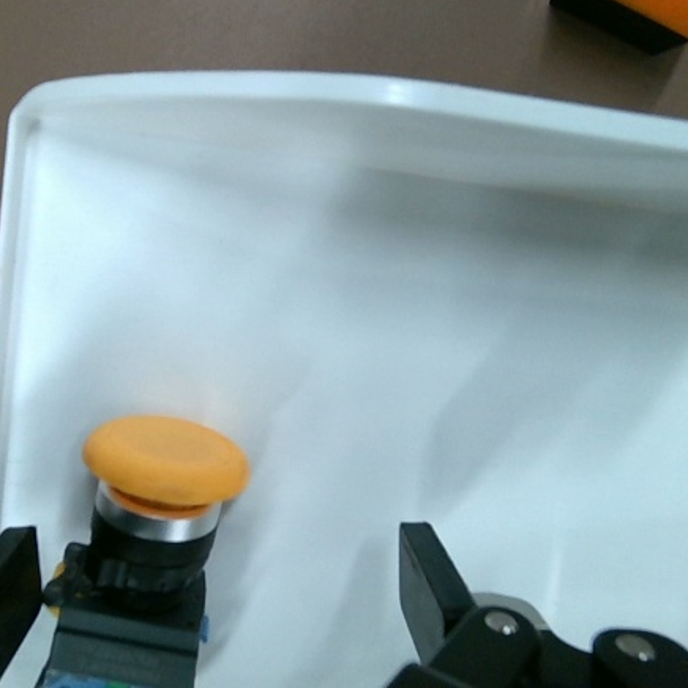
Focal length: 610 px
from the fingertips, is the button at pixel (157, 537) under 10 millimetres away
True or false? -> false
